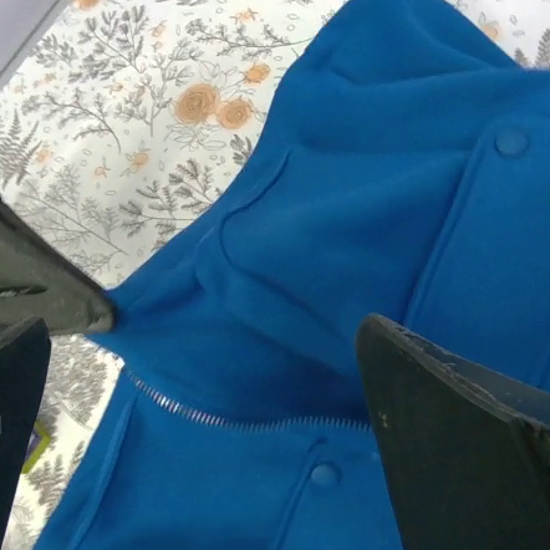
Ranking the objects by how close they appear to the image's bottom edge, closest first, does the jacket at pixel (472,195) rank above the zipper teeth at pixel (189,413)?
(A) no
(B) yes
-> (A)
If you crop this photo from the bottom edge upward, is the jacket at pixel (472,195) the last of the two to be cut away, compared with the zipper teeth at pixel (189,413)?
(A) yes
(B) no
-> (A)
If the robot grabbed at the view's centre and missed the zipper teeth at pixel (189,413), on which side of the zipper teeth at pixel (189,413) did that attempt land, left or right?
(A) right
(B) left
-> (A)
Counting pixel columns from the left edge, does the jacket at pixel (472,195) sit in a lower-numbered column than the zipper teeth at pixel (189,413)?
(A) yes
(B) no
-> (B)
